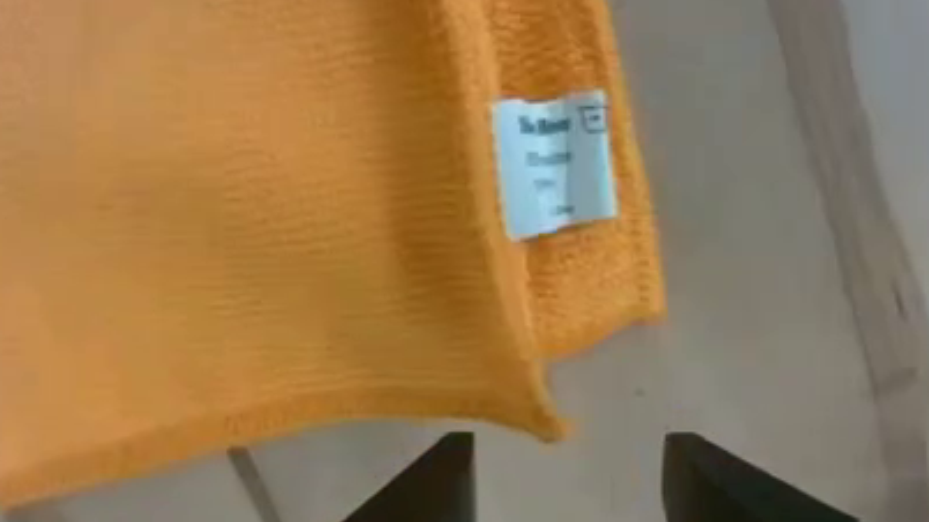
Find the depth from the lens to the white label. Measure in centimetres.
~12.5 centimetres.
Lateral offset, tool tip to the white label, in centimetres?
Left 0.6 centimetres.
